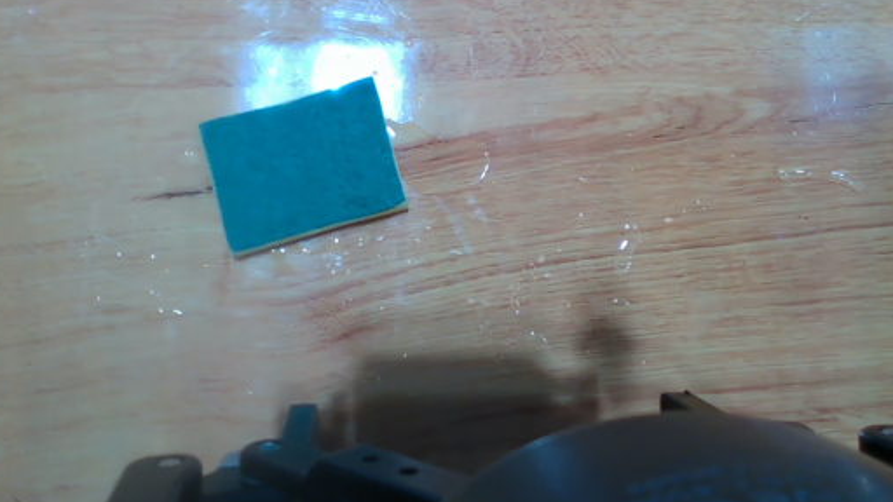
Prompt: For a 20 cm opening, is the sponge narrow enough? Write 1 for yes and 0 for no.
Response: 1

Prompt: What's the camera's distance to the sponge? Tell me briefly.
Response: Depth: 40.2 cm.

